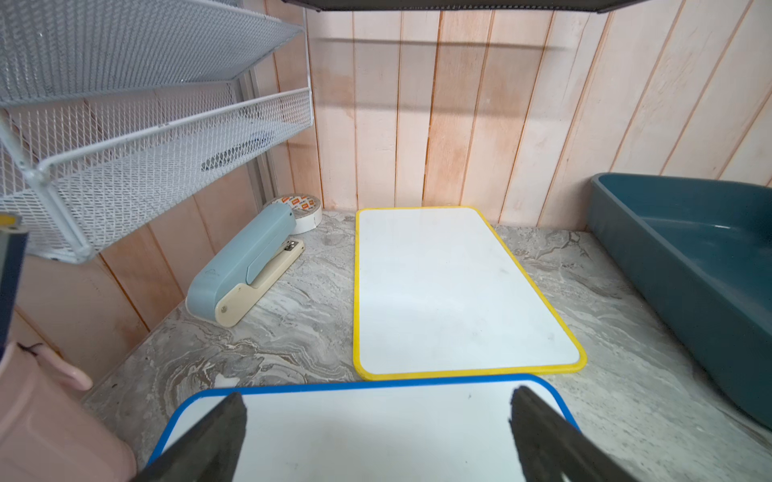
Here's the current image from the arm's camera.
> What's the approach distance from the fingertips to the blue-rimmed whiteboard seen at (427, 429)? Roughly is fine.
Moving straight along its axis, the tool tip reaches the level of the blue-rimmed whiteboard seen at (427, 429) after 6 cm.
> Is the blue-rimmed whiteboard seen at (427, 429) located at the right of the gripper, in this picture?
Yes
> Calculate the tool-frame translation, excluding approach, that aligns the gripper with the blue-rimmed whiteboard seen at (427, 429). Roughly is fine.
The in-plane displacement from the gripper axis to the blue-rimmed whiteboard seen at (427, 429) amounts to 4 cm to the right and 11 cm down.
